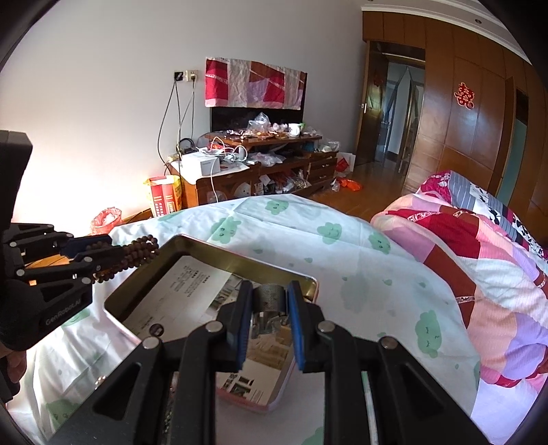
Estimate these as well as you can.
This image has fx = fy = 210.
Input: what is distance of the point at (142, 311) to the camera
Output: About 21.4 cm.
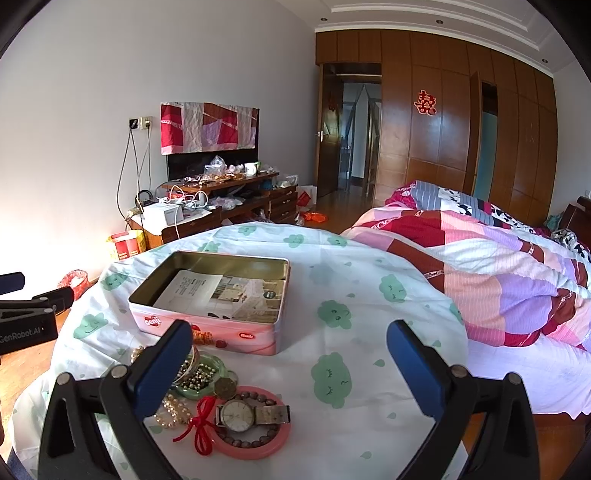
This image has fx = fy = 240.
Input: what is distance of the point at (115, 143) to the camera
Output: About 105.0 cm.
